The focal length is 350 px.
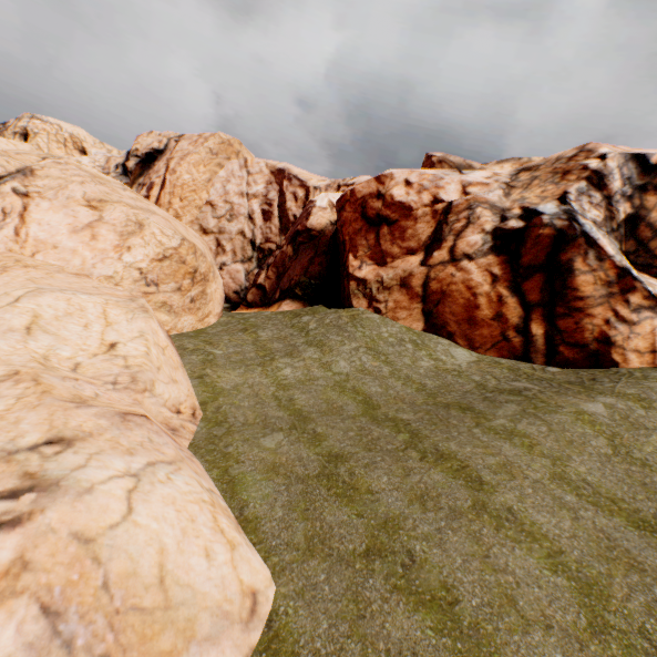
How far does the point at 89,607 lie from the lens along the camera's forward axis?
5.03 meters

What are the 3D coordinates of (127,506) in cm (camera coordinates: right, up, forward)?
(-366, -326, 643)

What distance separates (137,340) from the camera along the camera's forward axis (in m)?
12.9

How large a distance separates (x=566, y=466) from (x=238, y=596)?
10122 millimetres

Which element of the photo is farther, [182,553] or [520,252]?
[520,252]

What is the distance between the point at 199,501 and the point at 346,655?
3.99 m

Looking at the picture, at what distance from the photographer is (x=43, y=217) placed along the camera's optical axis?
69.9 feet

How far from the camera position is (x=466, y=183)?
25253 mm

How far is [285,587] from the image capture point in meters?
7.08

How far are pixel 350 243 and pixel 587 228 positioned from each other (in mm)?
15709

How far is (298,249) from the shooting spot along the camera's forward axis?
34562 mm

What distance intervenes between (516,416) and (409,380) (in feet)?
17.5

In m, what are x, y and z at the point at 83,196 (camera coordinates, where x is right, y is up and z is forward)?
(-15.15, 8.15, 22.28)

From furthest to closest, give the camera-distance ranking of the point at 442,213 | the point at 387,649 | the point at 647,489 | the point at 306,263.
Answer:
the point at 306,263 > the point at 442,213 > the point at 647,489 > the point at 387,649

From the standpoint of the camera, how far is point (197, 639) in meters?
5.57

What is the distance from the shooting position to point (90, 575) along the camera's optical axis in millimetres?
5328

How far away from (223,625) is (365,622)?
2512mm

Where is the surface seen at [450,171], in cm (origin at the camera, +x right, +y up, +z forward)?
(915, 1178, 2681)

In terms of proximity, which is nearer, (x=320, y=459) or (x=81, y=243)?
(x=320, y=459)

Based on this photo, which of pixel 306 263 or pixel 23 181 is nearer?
pixel 23 181

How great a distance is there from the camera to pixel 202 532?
22.8 feet

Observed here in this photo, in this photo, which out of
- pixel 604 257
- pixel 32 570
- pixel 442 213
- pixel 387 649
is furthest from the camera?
pixel 442 213

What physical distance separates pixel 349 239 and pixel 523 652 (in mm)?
26524
